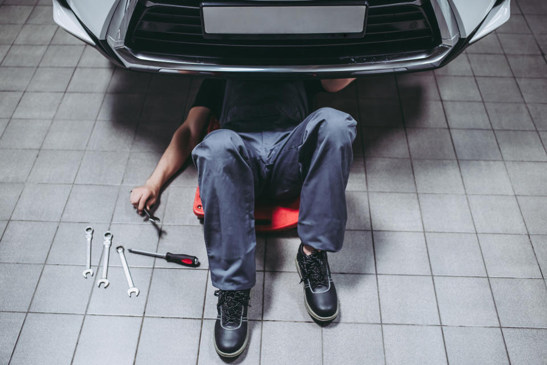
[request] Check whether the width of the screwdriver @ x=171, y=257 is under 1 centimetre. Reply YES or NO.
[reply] NO
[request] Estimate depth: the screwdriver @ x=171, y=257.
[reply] The screwdriver @ x=171, y=257 sits about 196.4 centimetres away.
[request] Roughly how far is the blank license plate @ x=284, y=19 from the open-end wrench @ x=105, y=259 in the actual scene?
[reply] Just about 100.0 centimetres.
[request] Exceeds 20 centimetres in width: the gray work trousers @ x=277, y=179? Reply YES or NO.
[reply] YES
